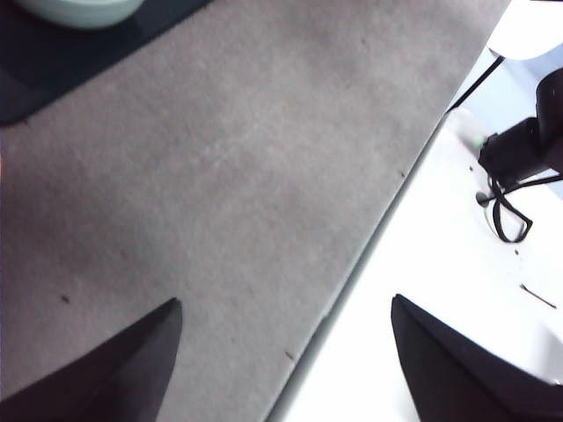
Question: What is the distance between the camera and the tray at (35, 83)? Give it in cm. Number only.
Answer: 28.1

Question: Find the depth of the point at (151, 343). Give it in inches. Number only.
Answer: 3.9

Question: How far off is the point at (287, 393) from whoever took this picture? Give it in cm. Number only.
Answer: 29.1

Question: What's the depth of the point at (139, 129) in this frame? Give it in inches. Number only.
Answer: 12.1

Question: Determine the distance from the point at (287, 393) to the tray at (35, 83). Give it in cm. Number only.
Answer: 28.3

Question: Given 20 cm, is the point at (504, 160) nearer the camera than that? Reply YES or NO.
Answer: NO

